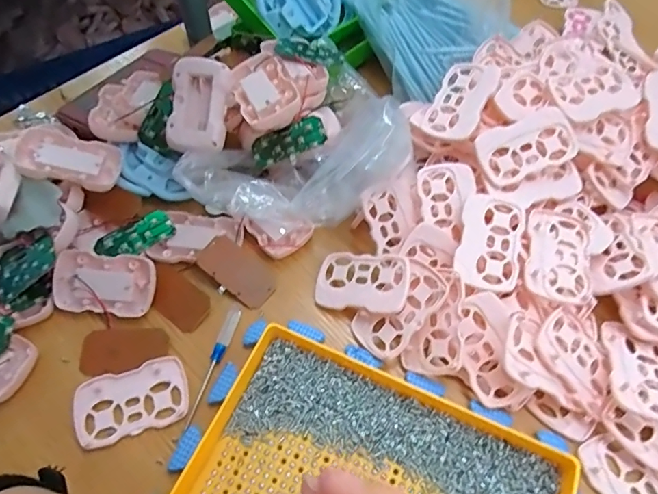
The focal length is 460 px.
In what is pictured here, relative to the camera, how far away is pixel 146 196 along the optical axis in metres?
0.477

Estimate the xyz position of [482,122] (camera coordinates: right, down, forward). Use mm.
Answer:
(148, -120, 446)

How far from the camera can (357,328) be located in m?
0.412

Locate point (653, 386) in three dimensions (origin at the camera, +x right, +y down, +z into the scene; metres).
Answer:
(0.256, 0.110, 0.364)

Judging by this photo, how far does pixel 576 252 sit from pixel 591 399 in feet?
0.401

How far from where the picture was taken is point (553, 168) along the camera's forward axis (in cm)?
43.4

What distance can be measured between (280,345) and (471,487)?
0.571 feet

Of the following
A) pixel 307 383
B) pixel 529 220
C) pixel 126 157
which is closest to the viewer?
pixel 307 383

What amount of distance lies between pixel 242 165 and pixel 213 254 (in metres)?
0.096

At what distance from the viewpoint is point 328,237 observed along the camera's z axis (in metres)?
0.473

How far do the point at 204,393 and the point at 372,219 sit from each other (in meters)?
0.209

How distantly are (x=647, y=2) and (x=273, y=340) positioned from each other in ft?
2.485

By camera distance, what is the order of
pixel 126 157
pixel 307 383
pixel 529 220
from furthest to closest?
pixel 126 157, pixel 529 220, pixel 307 383

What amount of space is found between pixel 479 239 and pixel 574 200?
0.108 meters

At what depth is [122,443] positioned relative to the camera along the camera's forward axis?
0.364 meters

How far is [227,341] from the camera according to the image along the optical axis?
0.403 meters

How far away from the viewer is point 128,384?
1.254 feet

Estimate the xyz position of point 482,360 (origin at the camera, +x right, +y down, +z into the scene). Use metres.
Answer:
(0.125, 0.092, 0.378)

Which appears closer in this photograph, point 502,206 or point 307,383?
point 307,383

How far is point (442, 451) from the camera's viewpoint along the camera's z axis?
33.9cm

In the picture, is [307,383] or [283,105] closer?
[307,383]

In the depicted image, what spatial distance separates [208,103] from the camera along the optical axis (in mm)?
436

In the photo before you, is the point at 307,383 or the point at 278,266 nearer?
the point at 307,383
